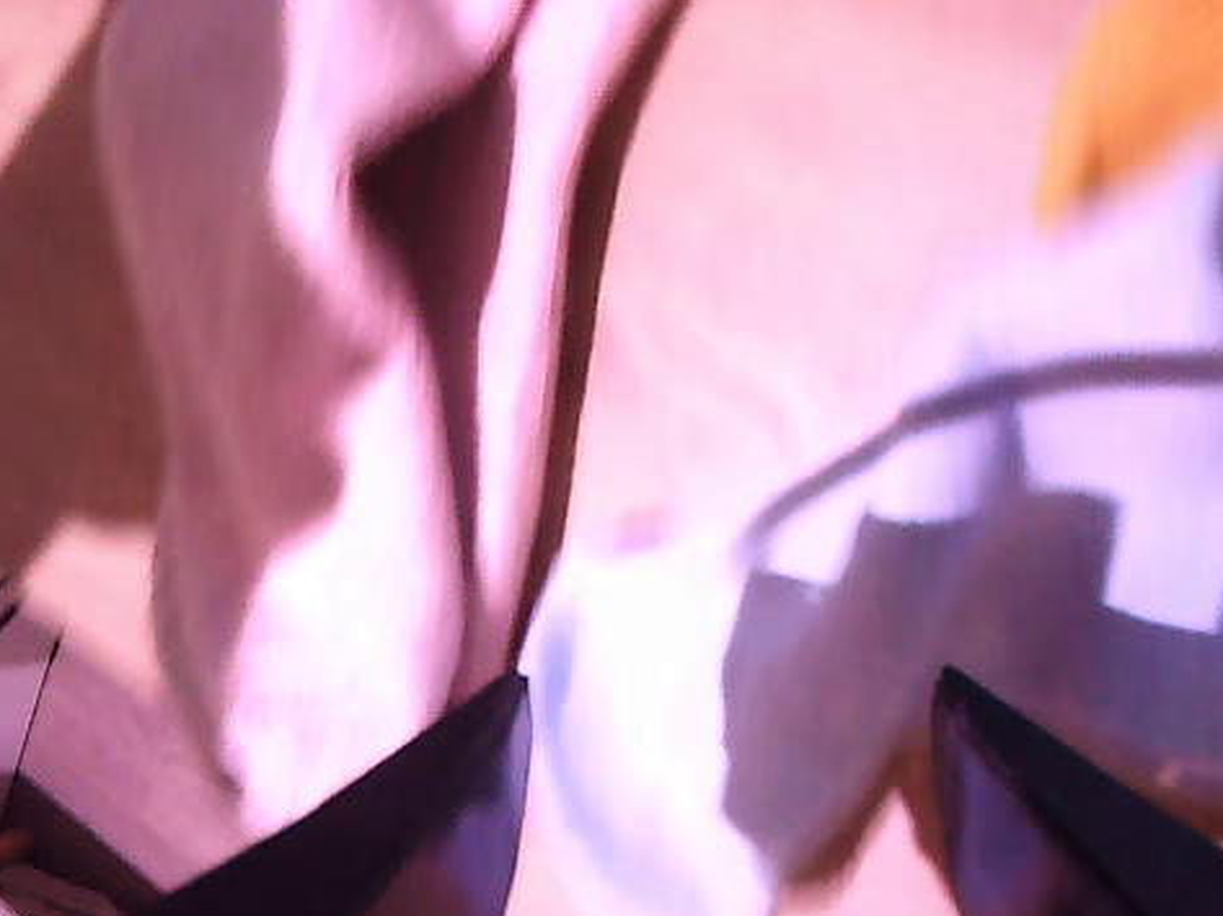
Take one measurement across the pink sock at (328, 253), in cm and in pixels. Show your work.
True size ≈ 8.4 cm
Opposite edges: (101, 163), (581, 353)
Size in pixels = √((581 - 101)² + (353 - 163)²) = 516 px
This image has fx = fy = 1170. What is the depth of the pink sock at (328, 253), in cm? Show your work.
Distance = focal length × true size / size in pixels = 1170 × 8.4 / 516 = 19.0 cm
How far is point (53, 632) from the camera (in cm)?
136.1
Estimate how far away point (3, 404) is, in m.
0.266
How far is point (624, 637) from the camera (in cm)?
20.3
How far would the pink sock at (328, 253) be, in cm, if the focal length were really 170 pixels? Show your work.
Distance = focal length × true size / size in pixels = 170 × 8.4 / 516 = 2.8 cm
